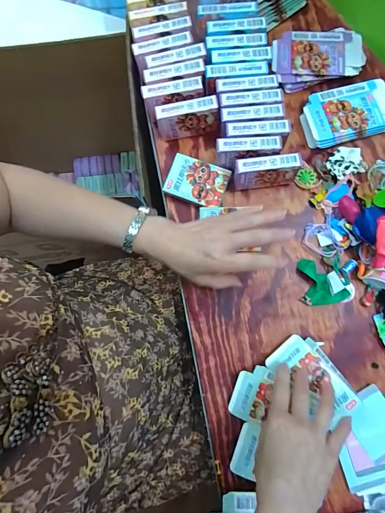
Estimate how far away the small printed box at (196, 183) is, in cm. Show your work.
Edges: (169, 170), (226, 191)
Physical size ≈ 9.6 cm
Size in the image = √((226 − 169)² + (191 − 170)²) = 61 px
Focal length ≈ 300 px
Depth = focal length × physical size ÷ size in the image = 300 × 9.6 ÷ 61 = 47.2 cm
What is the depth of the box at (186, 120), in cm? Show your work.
Edges: (157, 124), (218, 112)
Physical size ≈ 9.9 cm
Size in the image = √((218 − 157)² + (124 − 112)²) = 62 px
Depth = focal length × physical size ÷ size in the image = 300 × 9.9 ÷ 62 = 47.9 cm
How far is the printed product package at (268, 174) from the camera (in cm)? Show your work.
Edges: (233, 174), (302, 165)
Physical size ≈ 10.4 cm
Size in the image = √((302 − 233)² + (174 − 165)²) = 70 px
Depth = focal length × physical size ÷ size in the image = 300 × 10.4 ÷ 70 = 44.6 cm
